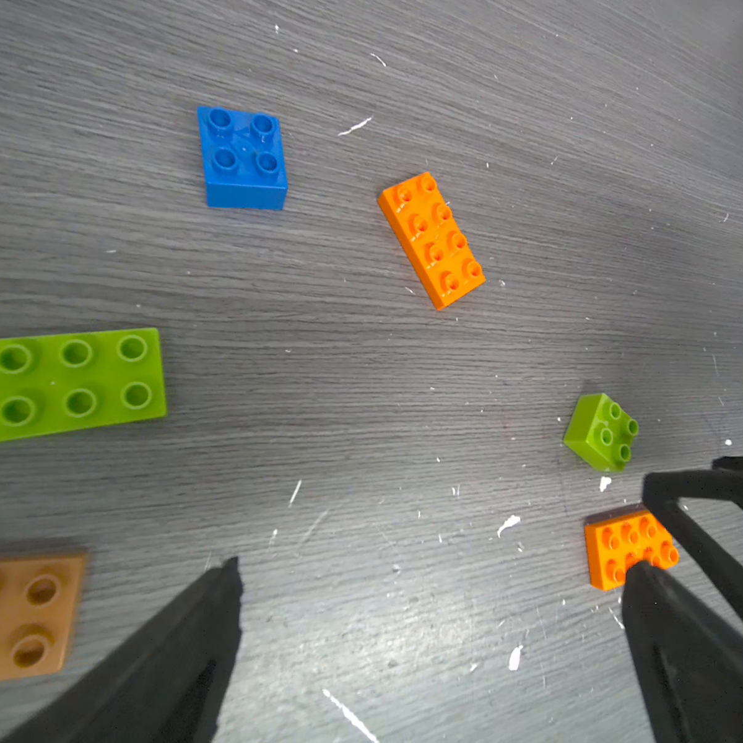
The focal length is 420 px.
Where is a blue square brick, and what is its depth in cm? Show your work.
Location: (243, 158)
Opposite edges: (203, 162), (284, 153)
Size in pixels = sqrt((284 - 203)^2 + (162 - 153)^2) = 81 px
Real size: about 3.2 cm
Distance = focal length * real size / size in pixels = 420 * 3.2 / 81 = 16.6 cm
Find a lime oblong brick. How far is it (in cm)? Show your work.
Location: (40, 389)
Opposite edges: (35, 336), (44, 435)
Size in pixels = sqrt((44 - 35)^2 + (435 - 336)^2) = 99 px
Real size: about 3.1 cm
Distance = focal length * real size / size in pixels = 420 * 3.1 / 99 = 13.2 cm
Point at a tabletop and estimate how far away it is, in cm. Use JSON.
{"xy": [594, 193], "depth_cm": 29.8}
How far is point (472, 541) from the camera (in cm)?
20.9
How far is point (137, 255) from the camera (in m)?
0.165
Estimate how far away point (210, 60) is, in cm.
19.1
